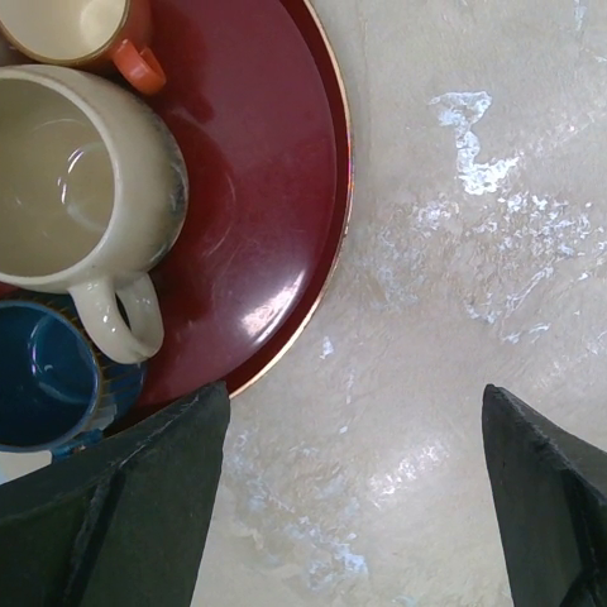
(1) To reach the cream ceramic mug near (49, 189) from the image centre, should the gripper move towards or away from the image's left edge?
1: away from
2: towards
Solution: 2
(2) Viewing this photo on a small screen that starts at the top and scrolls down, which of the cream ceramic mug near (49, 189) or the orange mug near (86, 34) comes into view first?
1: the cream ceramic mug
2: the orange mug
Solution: 2
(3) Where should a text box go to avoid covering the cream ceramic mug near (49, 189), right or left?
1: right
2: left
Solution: 1
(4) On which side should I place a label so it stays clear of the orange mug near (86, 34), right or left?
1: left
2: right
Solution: 2
